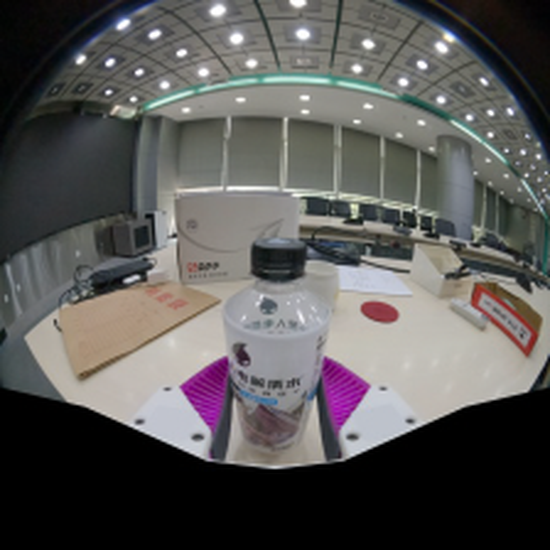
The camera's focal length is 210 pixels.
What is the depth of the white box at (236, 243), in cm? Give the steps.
Physical size ≈ 21.6 cm
Edges: (236, 192), (236, 278)
Size in the image = 278 - 192 = 86 px
Distance from the camera = focal length · physical size / size in the image = 210 · 21.6 / 86 = 52.7 cm
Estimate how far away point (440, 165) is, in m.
3.201
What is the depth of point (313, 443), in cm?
16.2
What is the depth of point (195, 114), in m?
3.639
